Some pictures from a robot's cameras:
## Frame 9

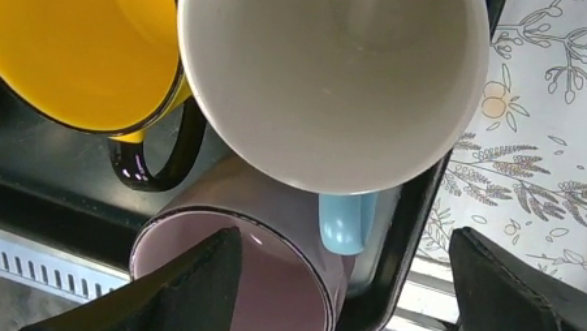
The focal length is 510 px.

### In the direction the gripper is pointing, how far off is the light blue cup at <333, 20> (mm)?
about 110 mm

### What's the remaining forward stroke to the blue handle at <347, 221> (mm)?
about 11 mm

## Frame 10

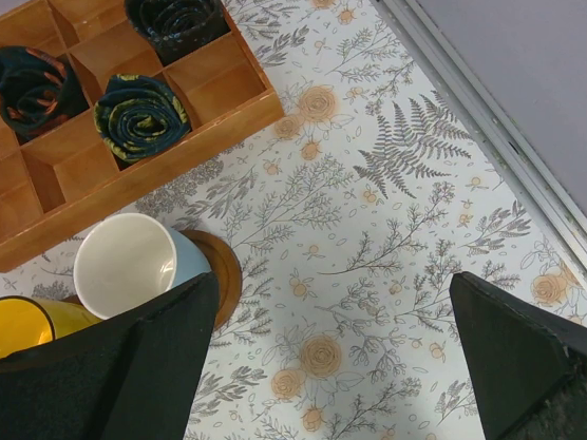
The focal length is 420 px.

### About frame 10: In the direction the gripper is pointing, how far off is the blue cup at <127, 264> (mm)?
about 127 mm

